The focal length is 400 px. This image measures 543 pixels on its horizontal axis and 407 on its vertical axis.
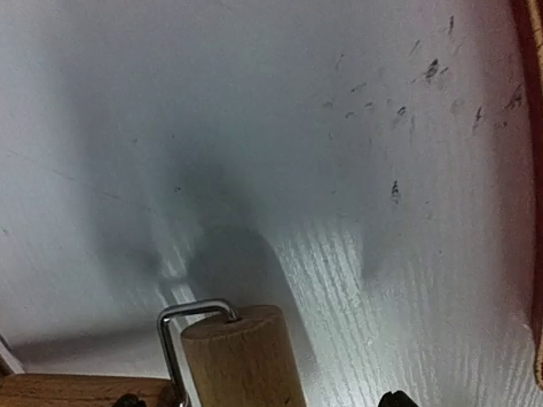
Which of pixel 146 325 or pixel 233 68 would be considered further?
pixel 146 325

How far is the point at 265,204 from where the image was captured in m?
0.106

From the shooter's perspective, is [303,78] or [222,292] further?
[222,292]

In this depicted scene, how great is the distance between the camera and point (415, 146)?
0.317 feet

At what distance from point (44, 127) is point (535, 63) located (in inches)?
5.19

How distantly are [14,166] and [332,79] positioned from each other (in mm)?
99

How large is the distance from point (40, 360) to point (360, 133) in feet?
0.519

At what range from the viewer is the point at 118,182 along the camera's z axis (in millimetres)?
106

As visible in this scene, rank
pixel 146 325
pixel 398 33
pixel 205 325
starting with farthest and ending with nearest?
1. pixel 146 325
2. pixel 205 325
3. pixel 398 33

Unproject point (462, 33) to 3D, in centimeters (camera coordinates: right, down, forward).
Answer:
(4.7, -4.2, 8.4)

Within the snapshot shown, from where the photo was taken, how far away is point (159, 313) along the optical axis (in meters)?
0.125

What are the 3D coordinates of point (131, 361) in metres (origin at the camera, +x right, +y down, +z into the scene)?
(-0.054, 0.060, 0.137)

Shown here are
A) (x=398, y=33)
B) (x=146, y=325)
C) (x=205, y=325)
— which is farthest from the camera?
(x=146, y=325)

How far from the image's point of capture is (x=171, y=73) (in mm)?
93

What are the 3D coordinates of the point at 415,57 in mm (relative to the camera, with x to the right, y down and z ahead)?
(35, -35, 87)

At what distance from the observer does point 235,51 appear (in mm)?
90

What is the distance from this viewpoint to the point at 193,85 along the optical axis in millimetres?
94

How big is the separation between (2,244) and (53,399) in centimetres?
6.0

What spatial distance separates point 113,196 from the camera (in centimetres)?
10.8

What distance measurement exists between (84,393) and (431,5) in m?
0.157

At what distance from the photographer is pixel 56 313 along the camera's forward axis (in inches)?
5.12

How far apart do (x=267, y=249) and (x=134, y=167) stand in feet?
0.143

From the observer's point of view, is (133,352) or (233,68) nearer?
(233,68)
